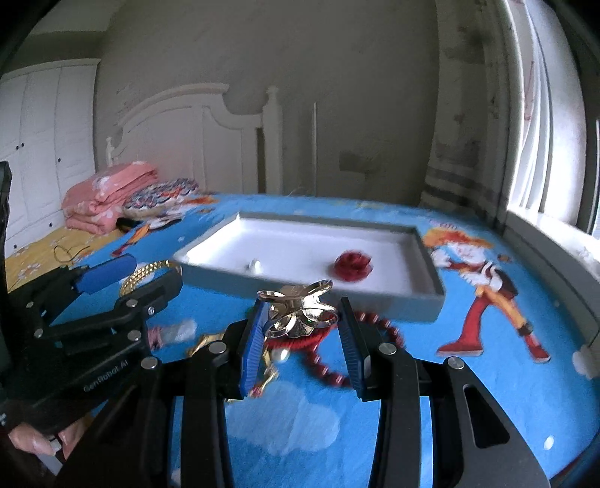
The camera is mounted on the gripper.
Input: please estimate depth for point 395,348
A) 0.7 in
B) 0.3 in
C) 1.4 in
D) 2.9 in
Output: D
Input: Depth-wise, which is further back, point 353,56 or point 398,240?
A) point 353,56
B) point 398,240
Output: A
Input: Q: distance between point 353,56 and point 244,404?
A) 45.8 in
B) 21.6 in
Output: A
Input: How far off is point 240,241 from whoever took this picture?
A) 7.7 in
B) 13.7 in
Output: B
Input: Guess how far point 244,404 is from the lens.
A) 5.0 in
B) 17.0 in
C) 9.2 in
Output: A
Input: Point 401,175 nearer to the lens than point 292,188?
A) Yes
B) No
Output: A
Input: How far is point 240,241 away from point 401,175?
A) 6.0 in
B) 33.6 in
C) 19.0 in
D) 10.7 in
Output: B
